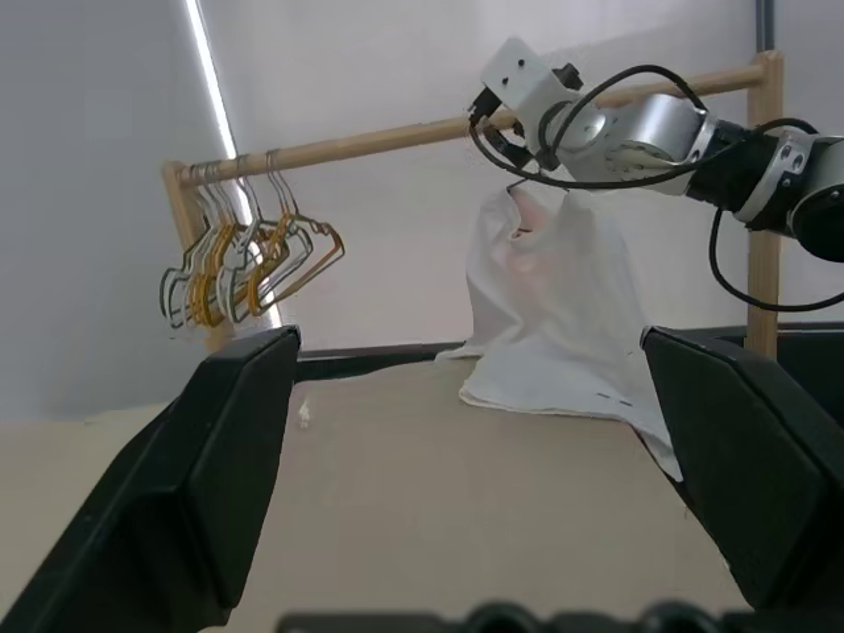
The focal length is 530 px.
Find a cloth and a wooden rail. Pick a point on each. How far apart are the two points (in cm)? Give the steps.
Cloth: at (555, 310), depth: about 66.9 cm
Wooden rail: at (396, 132), depth: about 68.6 cm
Gap across the image: about 31.1 cm
Depth gap = 68.6 - 66.9 = 1.7 cm
Total distance = sqrt(gap across the image^2 + depth gap^2) = sqrt(31.1^2 + 1.7^2) = 31.1 cm
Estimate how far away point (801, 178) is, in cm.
34.2
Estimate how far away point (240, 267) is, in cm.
66.2
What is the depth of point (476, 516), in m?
0.413
